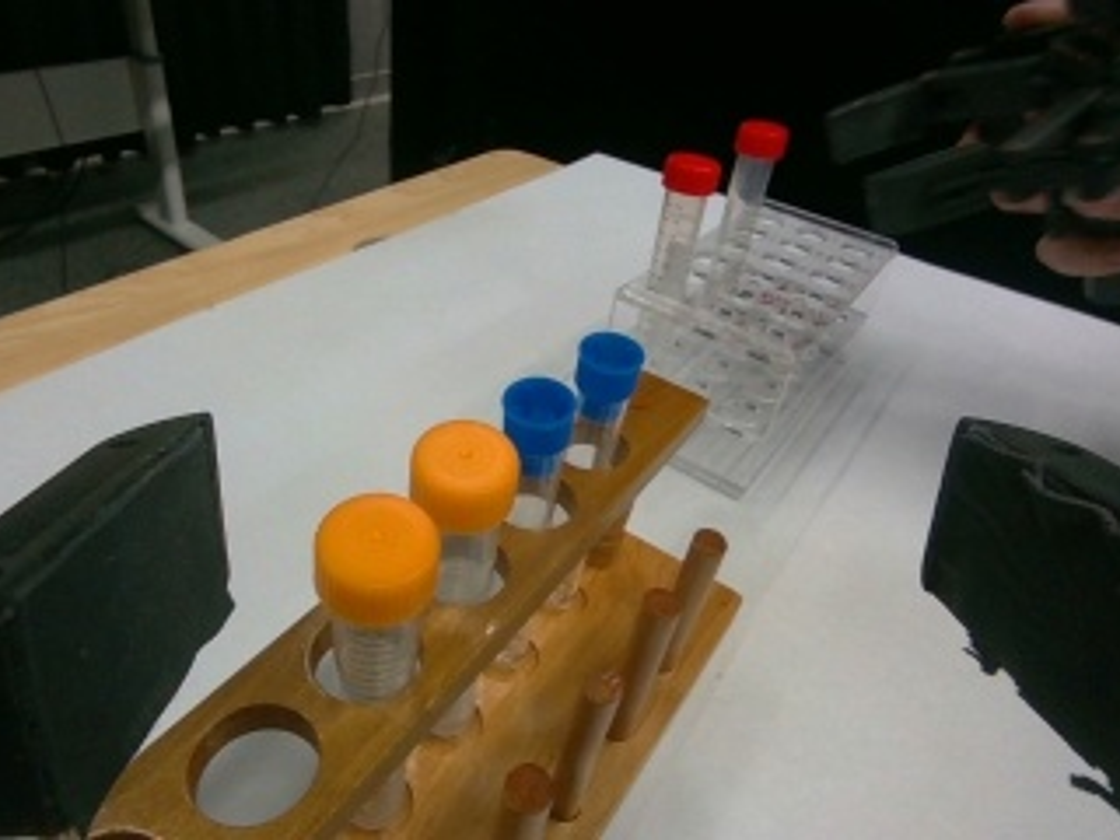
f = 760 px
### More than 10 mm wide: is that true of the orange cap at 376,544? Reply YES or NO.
YES

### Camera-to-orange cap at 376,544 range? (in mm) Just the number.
124

